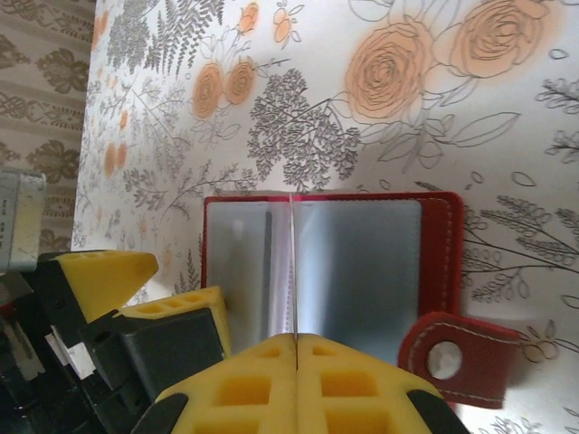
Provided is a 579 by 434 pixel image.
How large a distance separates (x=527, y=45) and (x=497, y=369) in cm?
9.7

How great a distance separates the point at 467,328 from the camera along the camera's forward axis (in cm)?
10.0

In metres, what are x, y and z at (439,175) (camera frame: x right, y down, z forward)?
(0.052, -0.014, 0.125)

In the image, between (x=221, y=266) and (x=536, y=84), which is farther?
(x=221, y=266)

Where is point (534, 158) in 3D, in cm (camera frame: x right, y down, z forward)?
(7.2, -1.7, 10.4)

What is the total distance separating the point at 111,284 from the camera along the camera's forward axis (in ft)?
0.782

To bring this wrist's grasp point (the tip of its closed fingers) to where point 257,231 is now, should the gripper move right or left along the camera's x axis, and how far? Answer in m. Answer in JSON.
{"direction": "left", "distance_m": 0.019}

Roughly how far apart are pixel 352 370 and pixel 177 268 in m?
0.217

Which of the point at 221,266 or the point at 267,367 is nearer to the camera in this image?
the point at 267,367

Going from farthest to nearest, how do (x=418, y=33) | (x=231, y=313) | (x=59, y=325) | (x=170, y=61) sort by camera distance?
1. (x=170, y=61)
2. (x=59, y=325)
3. (x=231, y=313)
4. (x=418, y=33)

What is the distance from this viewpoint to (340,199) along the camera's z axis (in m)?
0.150

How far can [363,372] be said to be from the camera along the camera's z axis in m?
0.071

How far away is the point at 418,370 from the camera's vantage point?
10.5 centimetres

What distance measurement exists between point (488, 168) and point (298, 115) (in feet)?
0.317

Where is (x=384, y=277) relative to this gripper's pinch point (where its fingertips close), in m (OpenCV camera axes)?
(0.033, -0.013, 0.038)

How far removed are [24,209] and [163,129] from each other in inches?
6.86

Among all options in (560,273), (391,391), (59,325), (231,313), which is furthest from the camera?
(59,325)

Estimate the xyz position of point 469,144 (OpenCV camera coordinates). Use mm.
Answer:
(59, -24, 118)

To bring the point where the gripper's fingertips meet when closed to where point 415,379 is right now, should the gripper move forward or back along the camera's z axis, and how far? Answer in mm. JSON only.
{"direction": "back", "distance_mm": 26}

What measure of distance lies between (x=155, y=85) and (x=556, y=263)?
0.326m

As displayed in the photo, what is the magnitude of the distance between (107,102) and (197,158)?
0.254 meters

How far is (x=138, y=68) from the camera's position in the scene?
1.160 ft

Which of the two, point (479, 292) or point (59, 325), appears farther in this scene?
point (59, 325)

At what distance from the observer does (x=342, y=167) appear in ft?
0.514

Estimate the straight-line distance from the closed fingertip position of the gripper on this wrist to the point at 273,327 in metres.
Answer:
0.083

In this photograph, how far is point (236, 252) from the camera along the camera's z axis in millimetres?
196

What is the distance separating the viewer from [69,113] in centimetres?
55.5
